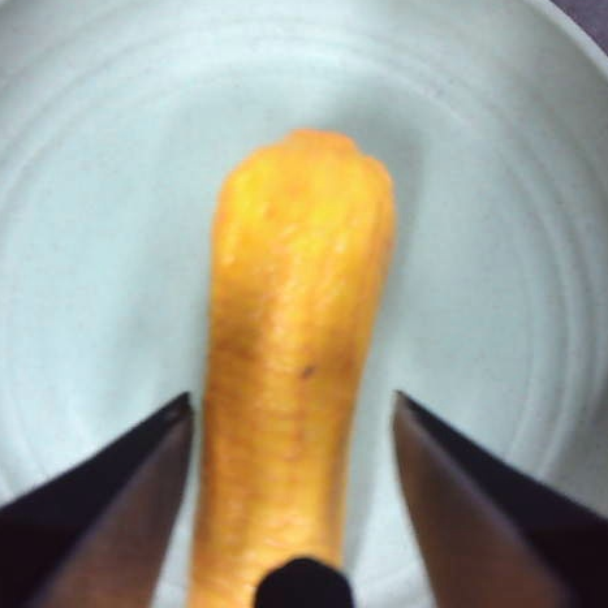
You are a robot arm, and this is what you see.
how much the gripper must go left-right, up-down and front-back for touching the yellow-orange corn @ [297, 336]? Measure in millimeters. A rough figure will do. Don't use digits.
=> right one millimetre, up twenty-one millimetres and back six millimetres
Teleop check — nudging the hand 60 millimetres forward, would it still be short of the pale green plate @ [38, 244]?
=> no
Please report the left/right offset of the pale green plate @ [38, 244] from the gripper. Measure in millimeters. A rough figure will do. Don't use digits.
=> left sixty-seven millimetres
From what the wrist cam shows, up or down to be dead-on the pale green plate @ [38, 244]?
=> up
